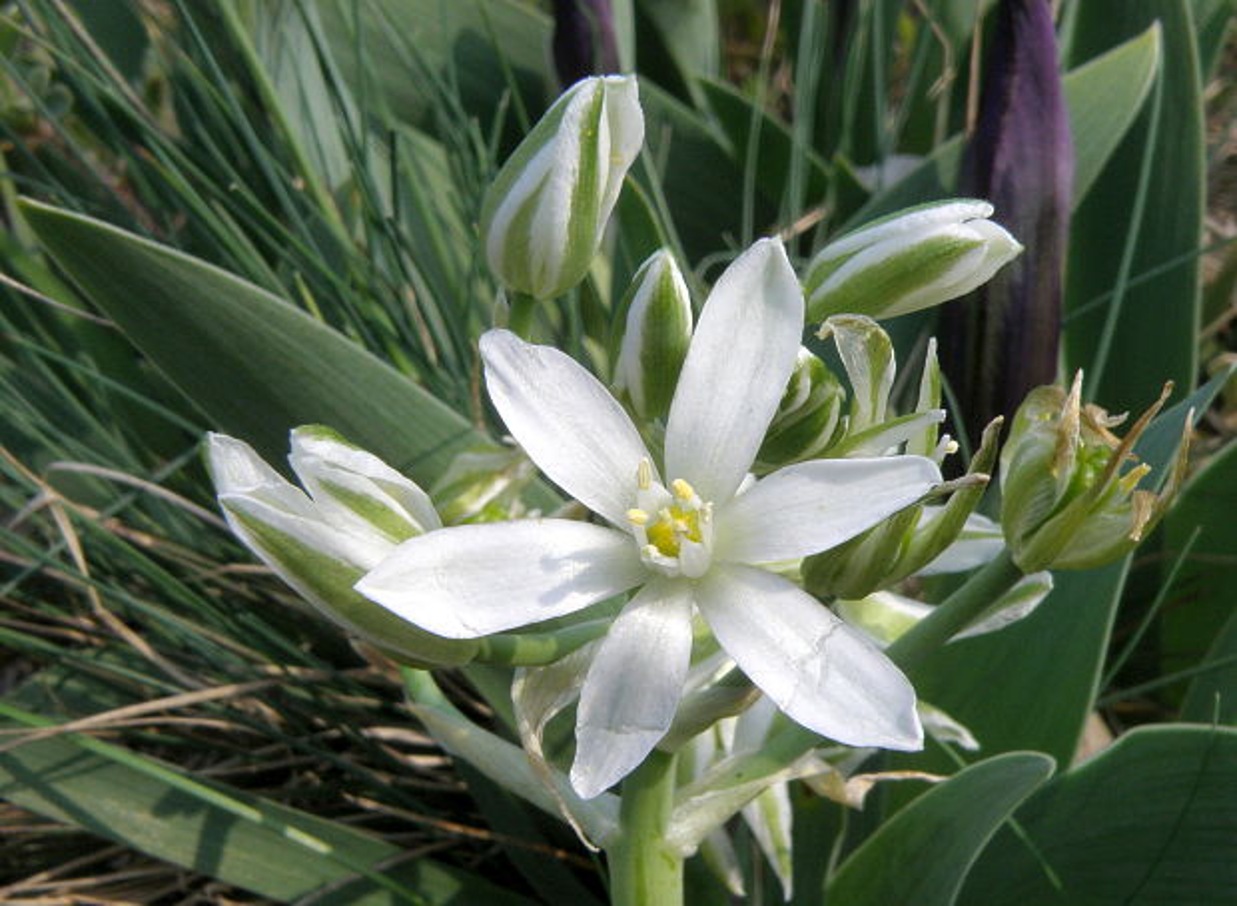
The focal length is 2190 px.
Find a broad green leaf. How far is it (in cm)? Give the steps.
Position in the image: (248, 348)
Edges: (20, 208), (447, 459)
Size in the image = √((447 − 20)² + (459 − 208)²) = 495 px
Physical size ≈ 4.1 cm
Depth = focal length × physical size / size in the image = 2190 × 4.1 / 495 = 18.1 cm
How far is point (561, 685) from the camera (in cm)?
16.4
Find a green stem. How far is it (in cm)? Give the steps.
Position in the image: (954, 615)
Edges: (896, 663), (1012, 561)
Size in the image = √((1012 − 896)² + (663 − 561)²) = 154 px
Physical size ≈ 1.1 cm
Depth = focal length × physical size / size in the image = 2190 × 1.1 / 154 = 15.6 cm
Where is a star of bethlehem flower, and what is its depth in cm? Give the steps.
Position in the image: (673, 535)
Edges: (398, 547), (908, 683)
Size in the image = √((908 − 398)² + (683 − 547)²) = 528 px
Physical size ≈ 3.6 cm
Depth = focal length × physical size / size in the image = 2190 × 3.6 / 528 = 14.9 cm
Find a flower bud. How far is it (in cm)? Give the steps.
Position in the image: (330, 531)
Edges: (214, 434), (461, 663)
Size in the image = √((461 − 214)² + (663 − 434)²) = 337 px
Physical size ≈ 2.3 cm
Depth = focal length × physical size / size in the image = 2190 × 2.3 / 337 = 14.9 cm
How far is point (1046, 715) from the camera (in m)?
0.198
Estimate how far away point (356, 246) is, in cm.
24.4
